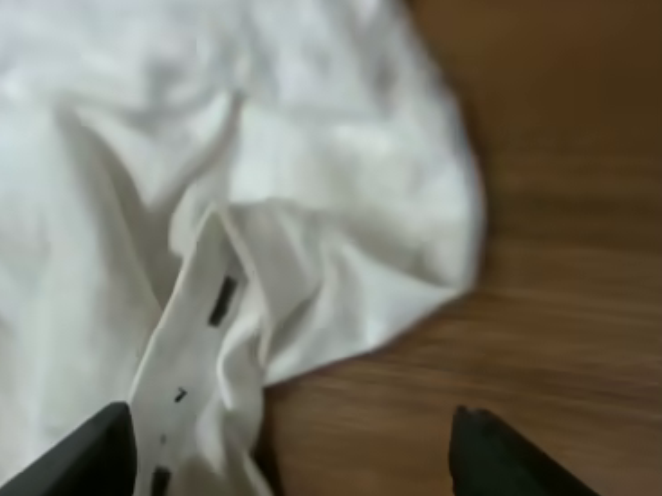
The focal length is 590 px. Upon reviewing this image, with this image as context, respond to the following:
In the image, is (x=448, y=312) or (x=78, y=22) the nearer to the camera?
(x=448, y=312)

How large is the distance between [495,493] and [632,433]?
0.094 meters

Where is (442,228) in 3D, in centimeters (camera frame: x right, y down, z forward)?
(3.2, -0.6, 17.0)

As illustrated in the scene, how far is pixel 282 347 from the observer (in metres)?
0.180

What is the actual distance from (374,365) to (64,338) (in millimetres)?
108

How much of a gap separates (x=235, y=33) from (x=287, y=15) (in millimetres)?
19

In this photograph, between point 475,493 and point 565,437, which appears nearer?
point 475,493

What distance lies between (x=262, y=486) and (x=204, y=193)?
92 mm

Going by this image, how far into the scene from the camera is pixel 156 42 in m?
0.200

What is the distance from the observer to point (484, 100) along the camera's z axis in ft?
0.558

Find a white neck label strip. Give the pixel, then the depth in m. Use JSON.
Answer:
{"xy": [193, 329], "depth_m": 0.181}

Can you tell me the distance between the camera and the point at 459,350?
0.547 ft

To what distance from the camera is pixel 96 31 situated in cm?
20.7

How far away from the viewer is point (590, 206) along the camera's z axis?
16.1cm

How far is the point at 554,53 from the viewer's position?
0.546 ft

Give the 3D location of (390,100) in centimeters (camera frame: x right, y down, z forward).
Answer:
(1.8, -4.5, 17.7)

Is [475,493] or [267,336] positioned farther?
[267,336]

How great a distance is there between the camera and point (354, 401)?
17.3cm
